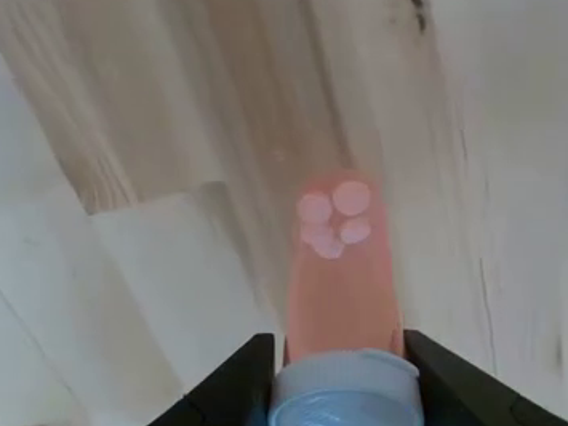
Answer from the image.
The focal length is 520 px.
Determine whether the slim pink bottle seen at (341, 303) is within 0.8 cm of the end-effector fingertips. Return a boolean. false
